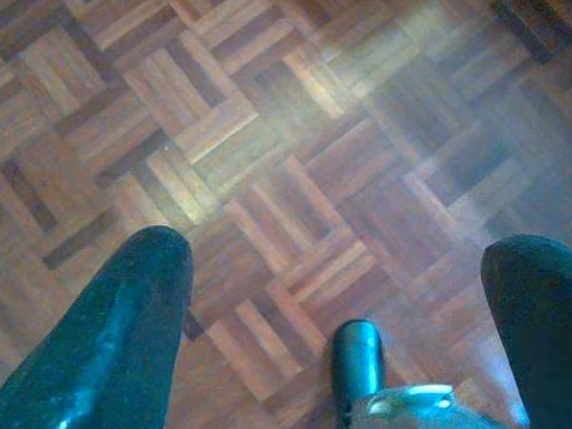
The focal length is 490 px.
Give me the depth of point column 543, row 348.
around 3.1 in

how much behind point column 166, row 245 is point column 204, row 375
around 22.5 in

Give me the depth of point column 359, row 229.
around 26.9 in

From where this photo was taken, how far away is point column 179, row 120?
around 28.5 in

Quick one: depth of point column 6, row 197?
around 28.3 in

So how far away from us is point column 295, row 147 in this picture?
around 27.8 in

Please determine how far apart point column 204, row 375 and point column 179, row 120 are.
around 14.5 in

